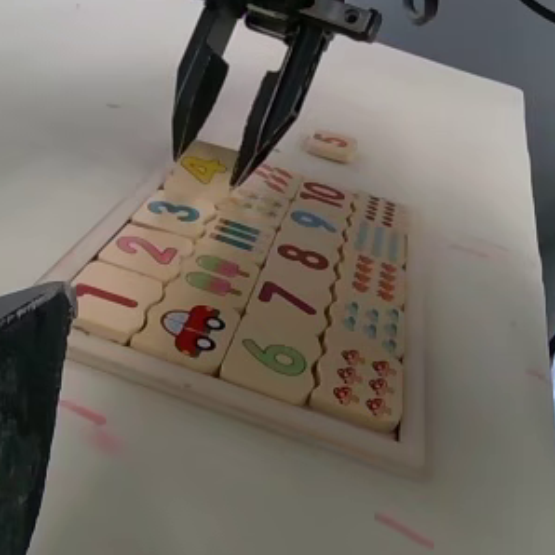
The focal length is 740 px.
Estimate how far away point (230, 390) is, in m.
0.217
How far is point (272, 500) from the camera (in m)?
0.186
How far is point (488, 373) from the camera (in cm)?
27.1
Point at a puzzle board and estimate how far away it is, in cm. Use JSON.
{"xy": [257, 302], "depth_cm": 26.0}
